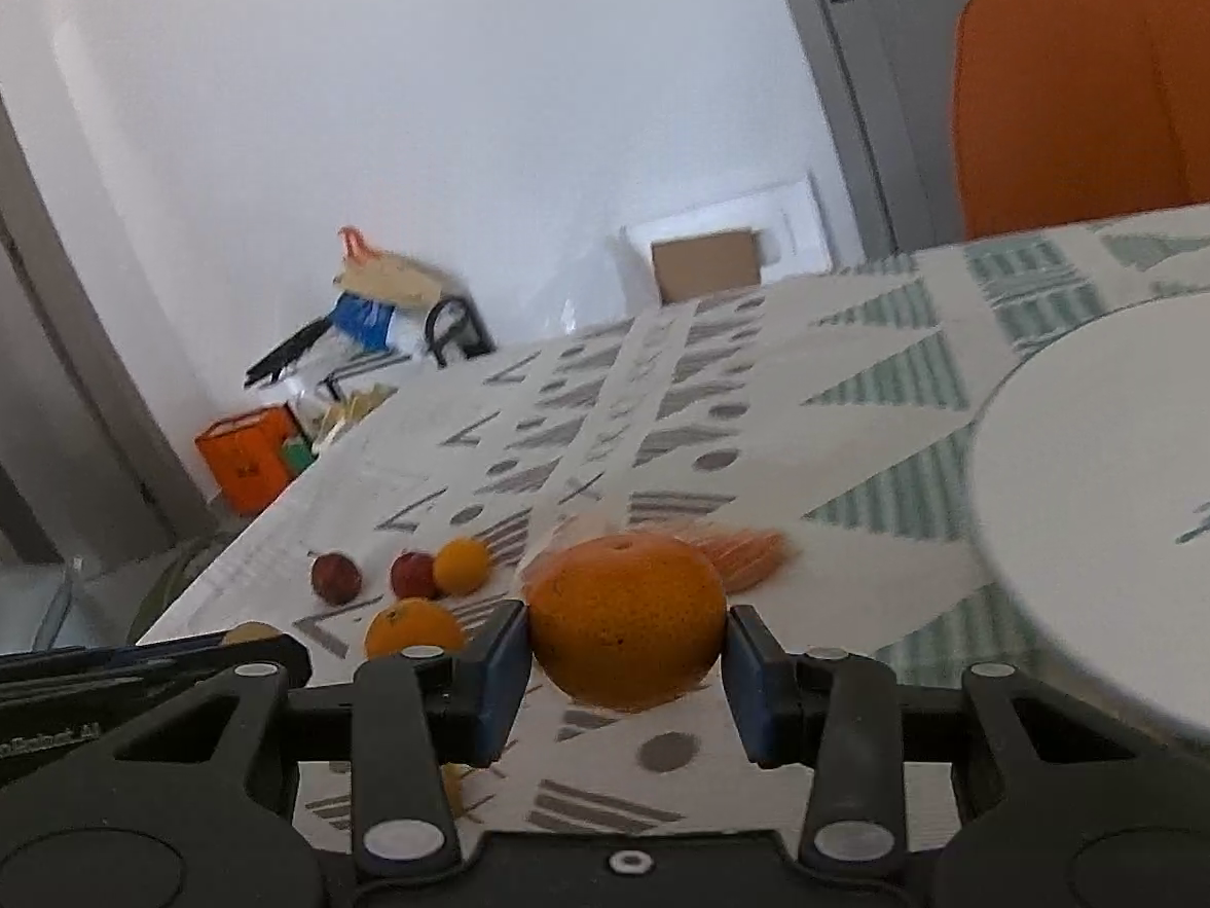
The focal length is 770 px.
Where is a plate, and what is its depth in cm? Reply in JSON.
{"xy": [1200, 486], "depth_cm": 19.7}
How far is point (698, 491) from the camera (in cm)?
31.1
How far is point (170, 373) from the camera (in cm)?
236.4
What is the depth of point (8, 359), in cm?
221.2
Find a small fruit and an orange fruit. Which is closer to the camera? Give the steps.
Small fruit: at (463, 566), depth ≈ 31.2 cm
Orange fruit: at (628, 612), depth ≈ 12.1 cm
Depths: 12.1 < 31.2
Answer: orange fruit
